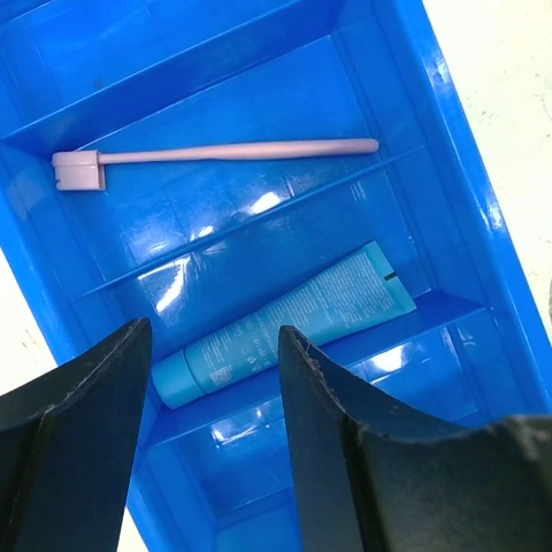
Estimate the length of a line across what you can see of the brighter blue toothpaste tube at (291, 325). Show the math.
Physical size ≈ 14.7 cm
Edge pixels: (158, 393), (395, 274)
Size in pixels = √((395 - 158)² + (393 - 274)²) = 265 px
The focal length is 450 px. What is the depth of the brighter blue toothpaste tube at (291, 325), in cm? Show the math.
Depth = focal length × physical size / size in pixels = 450 × 14.7 / 265 = 25.0 cm
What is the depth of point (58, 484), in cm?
7.3
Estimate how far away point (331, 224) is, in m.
0.27
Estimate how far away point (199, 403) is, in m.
0.25
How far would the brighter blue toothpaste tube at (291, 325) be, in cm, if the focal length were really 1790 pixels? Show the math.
Depth = focal length × physical size / size in pixels = 1790 × 14.7 / 265 = 99.3 cm
